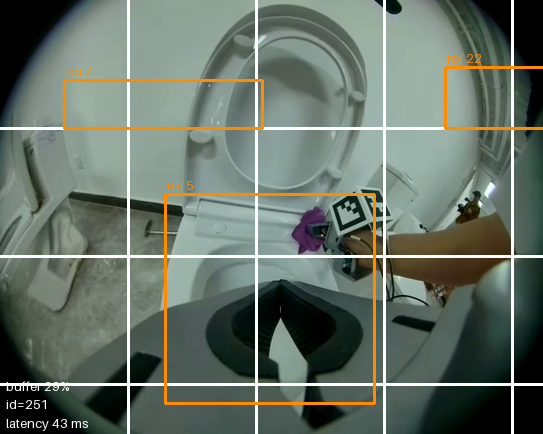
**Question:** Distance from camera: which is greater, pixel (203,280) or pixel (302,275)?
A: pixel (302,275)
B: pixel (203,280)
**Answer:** A: pixel (302,275)

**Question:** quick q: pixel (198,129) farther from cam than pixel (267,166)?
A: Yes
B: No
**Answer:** B: No

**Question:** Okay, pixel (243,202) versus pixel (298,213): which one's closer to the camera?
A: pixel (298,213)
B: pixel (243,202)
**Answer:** B: pixel (243,202)

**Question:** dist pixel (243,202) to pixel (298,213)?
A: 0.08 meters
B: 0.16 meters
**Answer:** B: 0.16 meters

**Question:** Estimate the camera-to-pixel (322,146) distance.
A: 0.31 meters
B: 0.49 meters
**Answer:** A: 0.31 meters

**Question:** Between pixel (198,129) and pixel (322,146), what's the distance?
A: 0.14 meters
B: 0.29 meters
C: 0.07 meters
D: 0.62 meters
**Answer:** B: 0.29 meters

